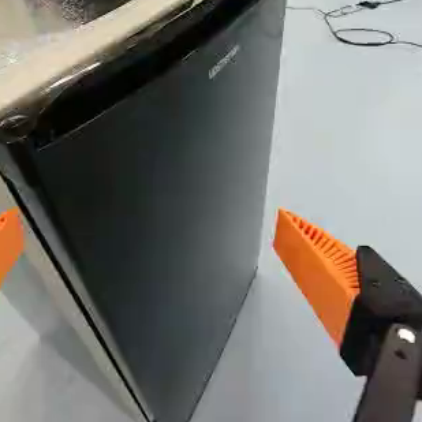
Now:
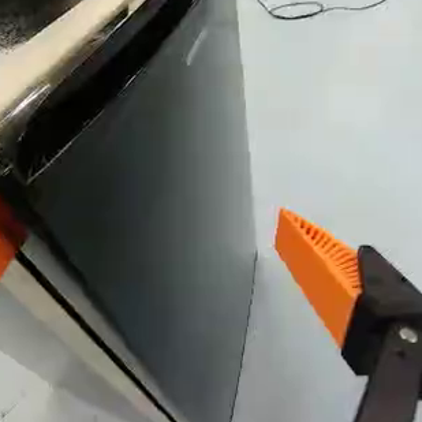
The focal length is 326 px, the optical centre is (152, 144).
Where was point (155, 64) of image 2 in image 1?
[177, 72]
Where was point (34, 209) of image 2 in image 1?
[41, 173]
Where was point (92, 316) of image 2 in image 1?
[75, 274]
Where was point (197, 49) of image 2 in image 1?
[224, 65]
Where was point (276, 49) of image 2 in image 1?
[331, 73]
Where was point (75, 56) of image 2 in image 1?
[108, 53]
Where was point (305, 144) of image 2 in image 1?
[335, 175]
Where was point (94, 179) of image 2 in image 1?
[98, 160]
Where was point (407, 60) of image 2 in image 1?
out of view
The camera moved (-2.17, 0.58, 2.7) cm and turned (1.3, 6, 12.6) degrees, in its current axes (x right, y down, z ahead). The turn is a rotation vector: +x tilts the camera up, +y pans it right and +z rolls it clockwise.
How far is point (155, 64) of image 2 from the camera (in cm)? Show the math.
Match in image 1: (177, 72)
Lens distortion: small
Corrected for the turn = (177, 72) rotated by (-1.3, -6, -12.6) degrees = (128, 80)
Parallax in x = 128 - 155 = -27 px
Pixels from centre = 128 - 152 = -24 px
Depth = (focal length * move right - pixels from centre * move ahead) / parallax = (326 * (-2.17) - (-24) * 2.7) / (-27) = (-707.42 - (-64.8)) / (-27) = -642.62 / (-27) = 23.8 cm
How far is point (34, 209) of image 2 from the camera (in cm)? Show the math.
Match in image 1: (41, 173)
Lens distortion: small
Corrected for the turn = (41, 173) rotated by (-1.3, -6, -12.6) degrees = (12, 210)
Parallax in x = 12 - 34 = -22 px
Pixels from centre = 12 - 152 = -140 px
Depth = (focal length * move right - pixels from centre * move ahead) / parallax = (326 * (-2.17) - (-140) * 2.7) / (-22) = (-707.42 - (-378)) / (-22) = -329.42 / (-22) = 15.0 cm
